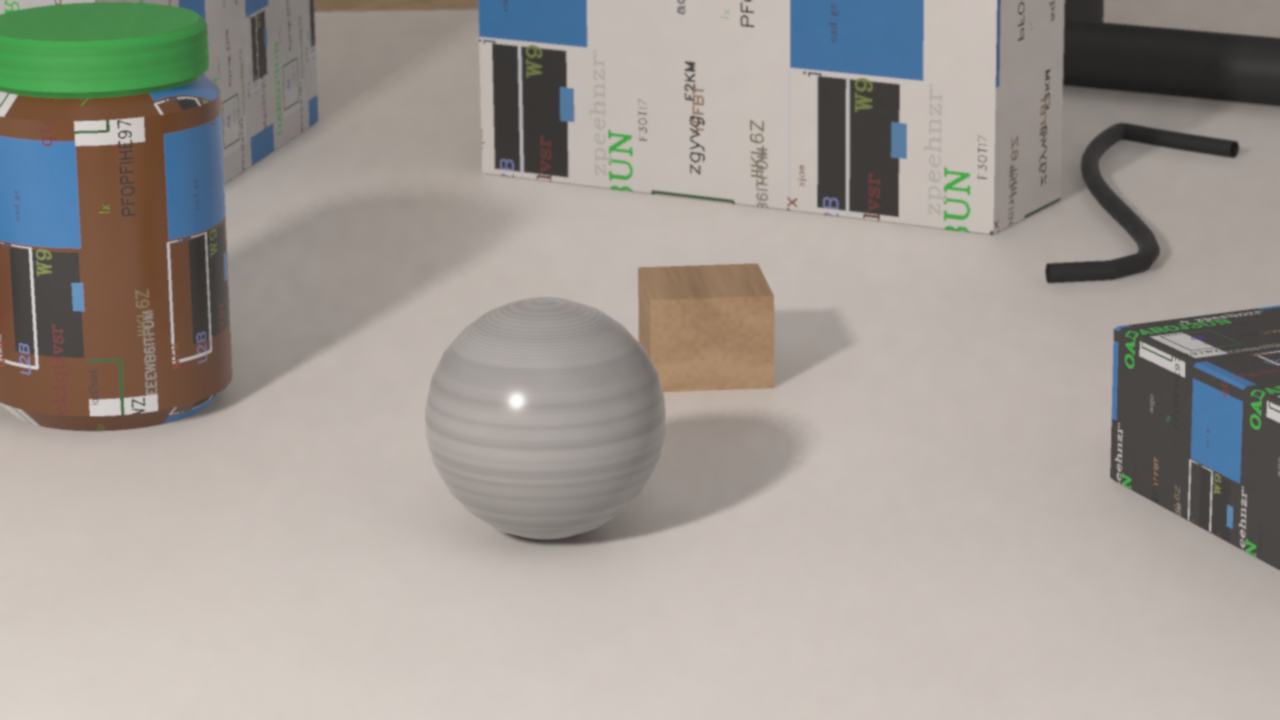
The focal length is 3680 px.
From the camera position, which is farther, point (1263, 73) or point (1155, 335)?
point (1263, 73)

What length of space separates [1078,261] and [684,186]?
0.150 meters

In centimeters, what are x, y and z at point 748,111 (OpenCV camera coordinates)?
(3.5, -8.1, 120.2)

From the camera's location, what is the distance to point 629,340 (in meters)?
0.869

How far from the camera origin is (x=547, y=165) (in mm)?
1246

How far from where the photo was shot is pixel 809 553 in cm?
86.9

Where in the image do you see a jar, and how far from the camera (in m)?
(110, 217), 0.951 m

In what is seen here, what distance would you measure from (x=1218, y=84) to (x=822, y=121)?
0.736 feet

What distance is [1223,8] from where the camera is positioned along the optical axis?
60.95 inches

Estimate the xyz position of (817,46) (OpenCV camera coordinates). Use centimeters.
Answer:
(5.7, -10.1, 118.3)

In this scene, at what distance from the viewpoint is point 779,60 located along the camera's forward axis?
3.908 ft

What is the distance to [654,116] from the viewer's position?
122.0cm

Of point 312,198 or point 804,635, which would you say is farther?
point 312,198

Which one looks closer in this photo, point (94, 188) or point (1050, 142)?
point (94, 188)

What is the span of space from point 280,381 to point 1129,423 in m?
0.245

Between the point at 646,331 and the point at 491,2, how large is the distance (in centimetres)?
26.4

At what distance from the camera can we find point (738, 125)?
1.205 meters

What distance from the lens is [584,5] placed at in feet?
4.014
